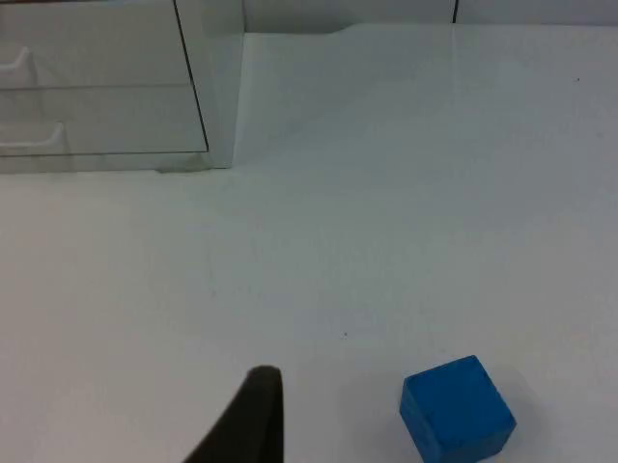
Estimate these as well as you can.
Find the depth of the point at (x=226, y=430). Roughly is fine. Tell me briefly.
It's about 4 inches away.
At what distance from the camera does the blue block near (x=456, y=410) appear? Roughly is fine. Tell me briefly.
14 inches from the camera.
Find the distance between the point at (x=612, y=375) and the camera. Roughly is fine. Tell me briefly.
Maybe 16 inches.
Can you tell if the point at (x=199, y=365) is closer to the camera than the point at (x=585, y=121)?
yes
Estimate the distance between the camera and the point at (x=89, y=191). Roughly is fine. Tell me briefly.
Roughly 22 inches from the viewpoint.
